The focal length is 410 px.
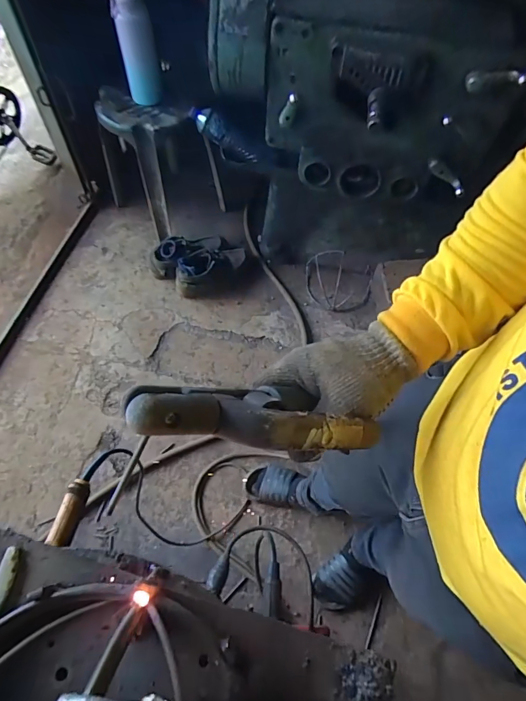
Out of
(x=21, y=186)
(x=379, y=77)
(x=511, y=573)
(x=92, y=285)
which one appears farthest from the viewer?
(x=21, y=186)

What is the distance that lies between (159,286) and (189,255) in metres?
0.160

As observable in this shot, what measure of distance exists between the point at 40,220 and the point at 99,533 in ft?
3.911

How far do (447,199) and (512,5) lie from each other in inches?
15.10

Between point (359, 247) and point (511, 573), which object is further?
point (359, 247)

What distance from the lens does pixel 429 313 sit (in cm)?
32.7

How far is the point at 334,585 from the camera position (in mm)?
1010

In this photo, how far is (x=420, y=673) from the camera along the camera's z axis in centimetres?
94.4

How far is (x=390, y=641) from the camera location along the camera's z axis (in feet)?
3.285

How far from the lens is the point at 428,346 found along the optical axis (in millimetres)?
332

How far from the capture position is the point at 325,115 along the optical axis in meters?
0.974

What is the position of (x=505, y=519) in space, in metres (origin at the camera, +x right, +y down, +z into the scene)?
(0.137, 0.095, 0.230)

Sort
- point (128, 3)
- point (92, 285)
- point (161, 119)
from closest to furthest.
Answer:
point (128, 3)
point (161, 119)
point (92, 285)

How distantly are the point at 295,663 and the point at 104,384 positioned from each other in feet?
3.595

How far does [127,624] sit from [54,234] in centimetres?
149.6

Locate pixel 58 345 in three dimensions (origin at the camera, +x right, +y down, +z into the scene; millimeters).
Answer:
(-644, -15, 1285)

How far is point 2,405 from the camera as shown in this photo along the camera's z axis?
119.2 cm

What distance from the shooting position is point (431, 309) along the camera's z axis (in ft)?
1.067

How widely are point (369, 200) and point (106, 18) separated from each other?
2.746ft

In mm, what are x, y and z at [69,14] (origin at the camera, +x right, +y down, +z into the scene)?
(-502, -870, 1058)

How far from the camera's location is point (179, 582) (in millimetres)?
328

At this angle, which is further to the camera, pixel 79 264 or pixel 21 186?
pixel 21 186

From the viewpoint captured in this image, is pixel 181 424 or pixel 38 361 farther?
pixel 38 361
